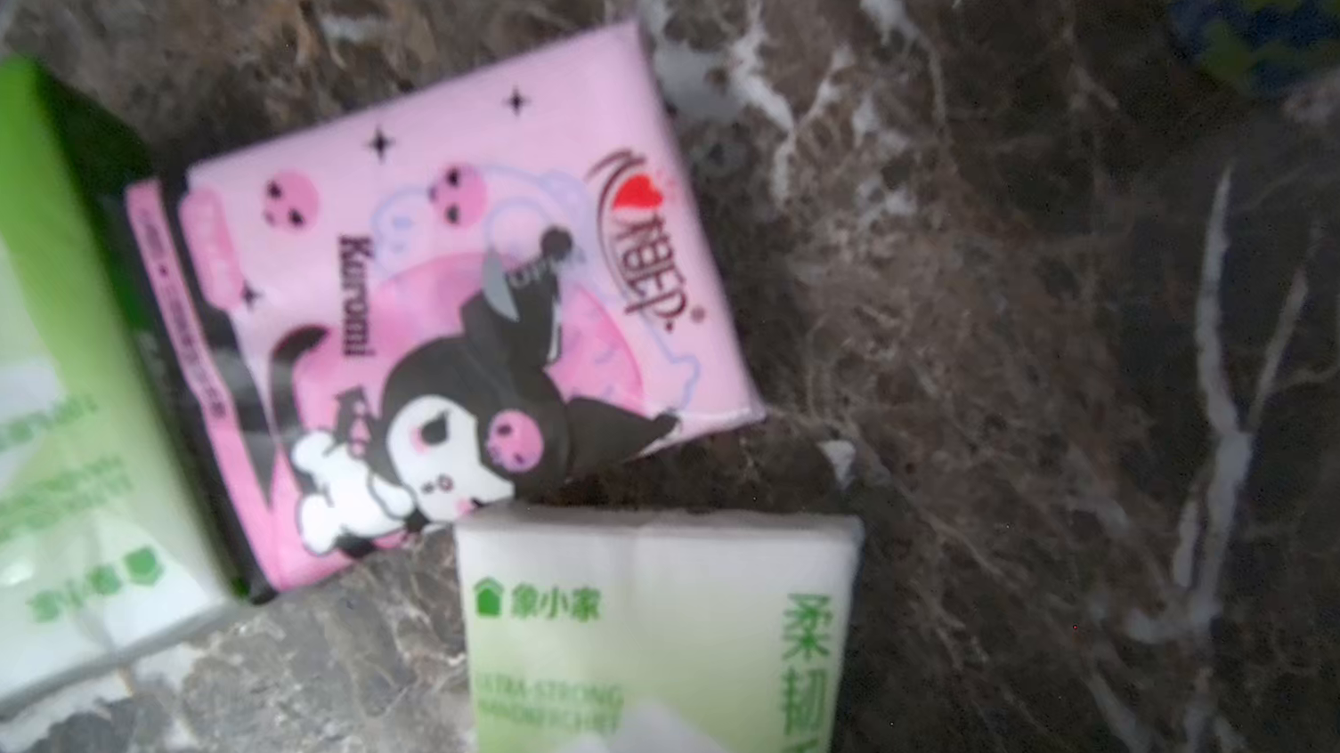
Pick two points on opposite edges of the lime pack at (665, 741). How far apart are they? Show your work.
Real size ≈ 4.4 cm
Edge pixels: (475, 741), (830, 741)
Size in pixels = 830 - 475 = 355 px
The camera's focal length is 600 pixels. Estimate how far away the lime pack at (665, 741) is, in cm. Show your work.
Depth = focal length * real size / size in pixels = 600 * 4.4 / 355 = 7.4 cm
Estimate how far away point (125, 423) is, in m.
0.075
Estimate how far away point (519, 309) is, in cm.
7.6
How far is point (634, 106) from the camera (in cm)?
7.6
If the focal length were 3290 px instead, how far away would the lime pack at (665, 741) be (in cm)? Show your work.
Depth = focal length * real size / size in pixels = 3290 * 4.4 / 355 = 40.8 cm
